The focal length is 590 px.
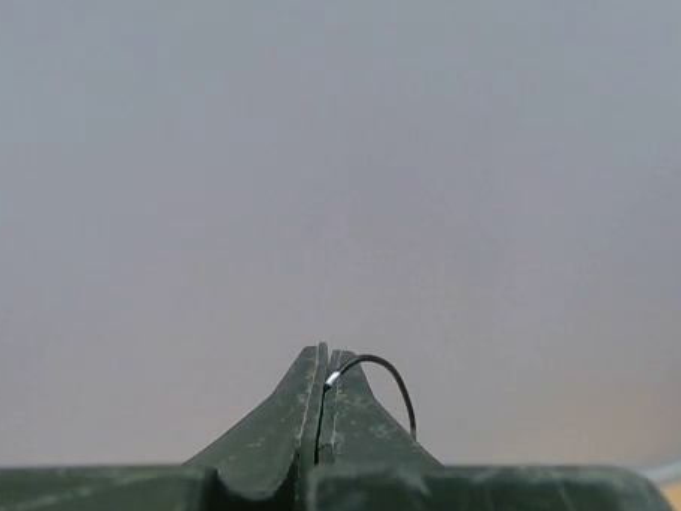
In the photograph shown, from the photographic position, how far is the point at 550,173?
0.645m

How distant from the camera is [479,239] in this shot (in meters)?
0.652

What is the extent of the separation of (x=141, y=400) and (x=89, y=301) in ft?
0.411

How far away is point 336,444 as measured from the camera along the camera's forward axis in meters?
0.083

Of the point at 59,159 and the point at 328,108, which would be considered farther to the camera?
the point at 328,108

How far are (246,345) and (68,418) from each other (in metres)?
0.194

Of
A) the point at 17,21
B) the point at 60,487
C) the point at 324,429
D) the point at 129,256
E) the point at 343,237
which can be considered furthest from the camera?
the point at 343,237

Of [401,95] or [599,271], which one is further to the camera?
[599,271]

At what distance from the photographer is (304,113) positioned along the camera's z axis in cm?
54.3

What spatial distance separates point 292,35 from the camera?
1.692 feet

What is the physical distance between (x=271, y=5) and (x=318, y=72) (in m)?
0.067

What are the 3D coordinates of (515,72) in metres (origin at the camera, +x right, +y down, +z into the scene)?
(0.174, -0.180, 0.588)

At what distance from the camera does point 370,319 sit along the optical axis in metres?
0.651

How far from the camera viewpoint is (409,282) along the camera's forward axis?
64.8 cm

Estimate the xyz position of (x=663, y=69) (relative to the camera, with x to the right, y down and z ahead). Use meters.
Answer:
(0.350, -0.200, 0.635)

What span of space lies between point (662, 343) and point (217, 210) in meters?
0.643

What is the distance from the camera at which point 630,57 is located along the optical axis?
619 mm
